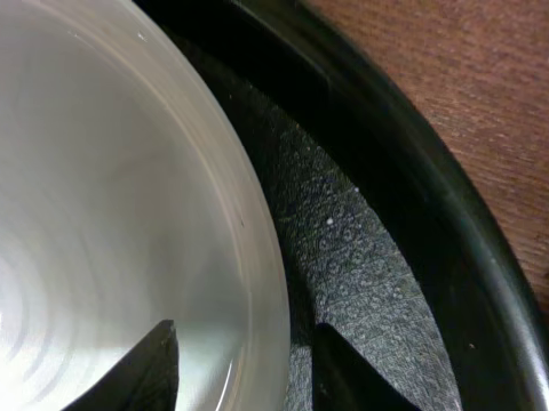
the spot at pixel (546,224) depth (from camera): 10.6 centimeters
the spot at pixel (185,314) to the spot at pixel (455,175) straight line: 7.4 centimeters
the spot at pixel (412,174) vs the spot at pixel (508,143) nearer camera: the spot at pixel (412,174)
